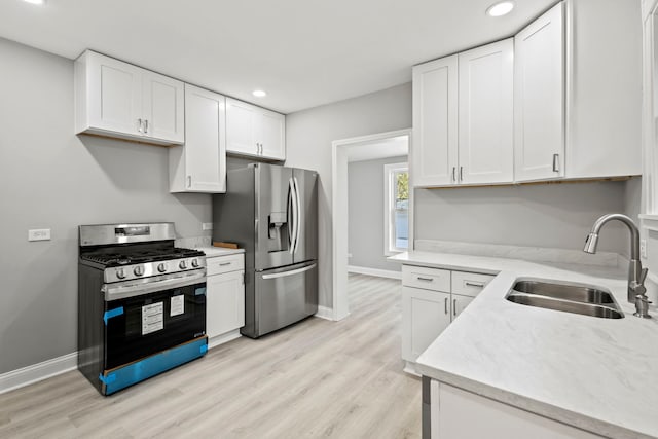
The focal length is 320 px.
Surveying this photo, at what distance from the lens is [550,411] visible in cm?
67

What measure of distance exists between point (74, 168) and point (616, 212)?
4237 millimetres

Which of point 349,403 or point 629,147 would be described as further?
point 349,403

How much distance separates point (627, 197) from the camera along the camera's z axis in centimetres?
209

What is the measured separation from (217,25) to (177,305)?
7.24 feet

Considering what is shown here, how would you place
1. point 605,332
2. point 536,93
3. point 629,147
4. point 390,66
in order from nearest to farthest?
point 605,332
point 629,147
point 536,93
point 390,66

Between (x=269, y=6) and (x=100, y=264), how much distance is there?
7.23 feet

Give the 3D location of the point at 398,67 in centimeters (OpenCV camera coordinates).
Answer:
(64, -140, 290)

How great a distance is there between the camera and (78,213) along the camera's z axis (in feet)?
8.95

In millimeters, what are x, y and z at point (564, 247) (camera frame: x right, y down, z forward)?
(1783, 210, 2385)

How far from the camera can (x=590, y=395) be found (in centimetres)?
70

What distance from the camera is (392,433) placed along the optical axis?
1.89m

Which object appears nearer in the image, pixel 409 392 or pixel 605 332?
pixel 605 332

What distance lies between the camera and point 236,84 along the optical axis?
327 centimetres

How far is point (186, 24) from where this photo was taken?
2.23 meters

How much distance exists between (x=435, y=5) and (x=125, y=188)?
3.02 m

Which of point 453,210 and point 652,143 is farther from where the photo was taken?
point 453,210

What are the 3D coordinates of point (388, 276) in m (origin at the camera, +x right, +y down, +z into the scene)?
(1.14, 1.09, 6.09)

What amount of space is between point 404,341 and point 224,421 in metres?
1.42

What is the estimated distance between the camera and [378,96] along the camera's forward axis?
11.3ft

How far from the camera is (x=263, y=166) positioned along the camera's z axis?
128 inches

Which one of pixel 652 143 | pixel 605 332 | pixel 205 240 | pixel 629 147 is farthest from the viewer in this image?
pixel 205 240

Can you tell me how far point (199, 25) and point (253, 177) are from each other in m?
1.39
